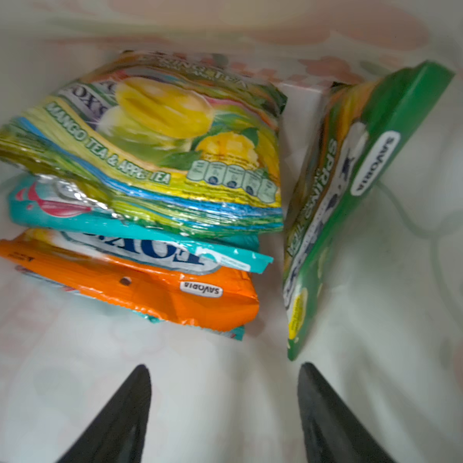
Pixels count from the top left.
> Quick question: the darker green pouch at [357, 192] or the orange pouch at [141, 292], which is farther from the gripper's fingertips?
the darker green pouch
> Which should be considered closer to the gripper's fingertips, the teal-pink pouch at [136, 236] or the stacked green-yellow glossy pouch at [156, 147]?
the teal-pink pouch
